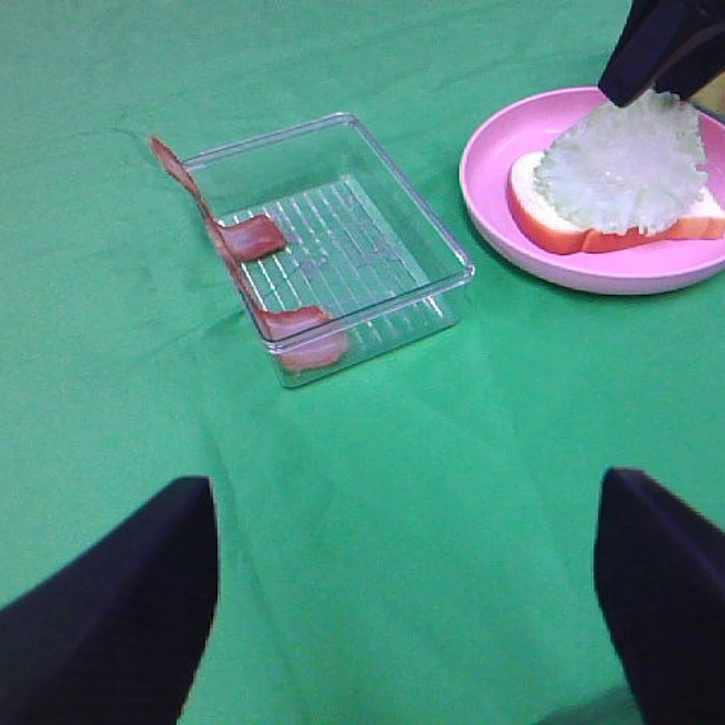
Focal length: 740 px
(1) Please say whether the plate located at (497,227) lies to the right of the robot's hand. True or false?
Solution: True.
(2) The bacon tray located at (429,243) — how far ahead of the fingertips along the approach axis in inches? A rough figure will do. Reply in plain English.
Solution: The gripper's remaining advance to be level with the bacon tray located at (429,243) is 14 inches.
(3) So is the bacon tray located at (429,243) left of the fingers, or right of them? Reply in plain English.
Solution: Measured against the claw, the bacon tray located at (429,243) lies right.
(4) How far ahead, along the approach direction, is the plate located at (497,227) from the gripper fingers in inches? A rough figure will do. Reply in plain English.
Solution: Ignoring sideways offset, the plate located at (497,227) is ahead of the fingertips along the approach axis by 16 inches.
